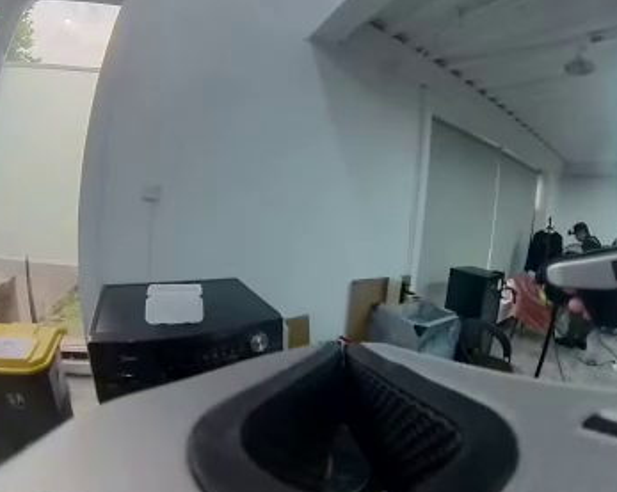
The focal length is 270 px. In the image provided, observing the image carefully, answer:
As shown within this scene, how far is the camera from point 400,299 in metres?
2.155

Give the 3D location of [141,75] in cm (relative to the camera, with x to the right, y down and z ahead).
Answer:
(-94.0, -89.3, 119.7)

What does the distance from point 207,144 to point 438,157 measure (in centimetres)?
225.2

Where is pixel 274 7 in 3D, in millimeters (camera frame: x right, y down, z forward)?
(-273, -1561, 1396)

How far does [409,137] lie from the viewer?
209.4cm

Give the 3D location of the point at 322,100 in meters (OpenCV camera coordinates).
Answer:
(0.080, -0.996, 1.678)

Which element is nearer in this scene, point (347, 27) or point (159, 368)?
point (159, 368)

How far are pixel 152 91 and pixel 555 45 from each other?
280.5cm

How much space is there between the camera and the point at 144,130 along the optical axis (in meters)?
1.276

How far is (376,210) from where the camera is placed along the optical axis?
6.681 ft

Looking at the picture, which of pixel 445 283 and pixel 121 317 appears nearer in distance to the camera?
pixel 121 317

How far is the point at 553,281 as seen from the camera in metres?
0.194

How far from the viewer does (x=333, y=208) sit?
1861 mm

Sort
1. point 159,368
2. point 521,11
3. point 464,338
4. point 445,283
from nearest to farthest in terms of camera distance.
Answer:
point 159,368
point 521,11
point 464,338
point 445,283

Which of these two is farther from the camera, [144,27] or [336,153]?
[336,153]

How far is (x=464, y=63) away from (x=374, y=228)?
1.791 m

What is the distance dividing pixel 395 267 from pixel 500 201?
248.4 cm

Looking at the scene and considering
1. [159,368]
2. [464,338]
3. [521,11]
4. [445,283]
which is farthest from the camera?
[445,283]

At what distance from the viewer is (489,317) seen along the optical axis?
227.7 centimetres

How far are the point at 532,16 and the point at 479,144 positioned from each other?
2.013m

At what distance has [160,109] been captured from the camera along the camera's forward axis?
128.6 centimetres

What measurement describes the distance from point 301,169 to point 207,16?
1132mm

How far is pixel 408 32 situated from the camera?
1.655 meters
